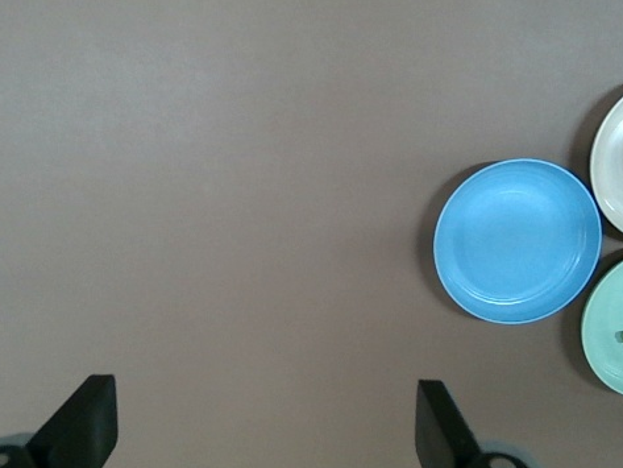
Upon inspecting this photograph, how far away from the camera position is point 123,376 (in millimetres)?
624

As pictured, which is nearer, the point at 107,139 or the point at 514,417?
the point at 107,139

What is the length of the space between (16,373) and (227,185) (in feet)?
1.16

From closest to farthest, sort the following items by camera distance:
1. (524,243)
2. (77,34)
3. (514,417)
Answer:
(77,34), (524,243), (514,417)

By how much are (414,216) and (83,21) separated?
1.425ft

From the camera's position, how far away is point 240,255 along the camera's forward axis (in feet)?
1.98

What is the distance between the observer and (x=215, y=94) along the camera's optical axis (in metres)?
0.57

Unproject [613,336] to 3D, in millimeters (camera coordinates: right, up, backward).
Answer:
(363, -123, -626)

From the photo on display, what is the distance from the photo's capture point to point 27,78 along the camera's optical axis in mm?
557

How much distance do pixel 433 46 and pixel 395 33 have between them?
1.80 inches

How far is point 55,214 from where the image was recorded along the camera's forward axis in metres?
0.59

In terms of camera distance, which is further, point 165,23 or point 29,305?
point 29,305

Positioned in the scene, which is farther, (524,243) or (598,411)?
(598,411)

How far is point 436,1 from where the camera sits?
55.8cm

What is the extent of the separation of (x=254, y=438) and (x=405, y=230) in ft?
1.05

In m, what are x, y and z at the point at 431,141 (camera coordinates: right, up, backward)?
(0.138, 0.107, -0.588)

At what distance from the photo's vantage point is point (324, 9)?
1.823 ft

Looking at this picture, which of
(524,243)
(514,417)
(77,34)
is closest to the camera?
(77,34)

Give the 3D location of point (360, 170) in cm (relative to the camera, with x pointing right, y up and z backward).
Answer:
(5.6, 7.4, -59.1)

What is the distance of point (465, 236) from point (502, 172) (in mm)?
84

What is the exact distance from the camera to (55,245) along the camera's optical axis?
1.952 feet

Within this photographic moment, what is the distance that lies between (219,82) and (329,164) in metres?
0.16

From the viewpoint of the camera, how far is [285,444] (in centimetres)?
64.8
